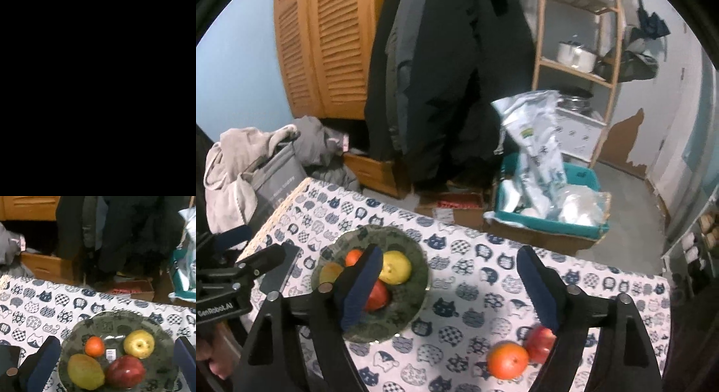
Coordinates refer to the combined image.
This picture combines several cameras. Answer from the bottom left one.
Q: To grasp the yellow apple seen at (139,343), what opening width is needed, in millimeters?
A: 61
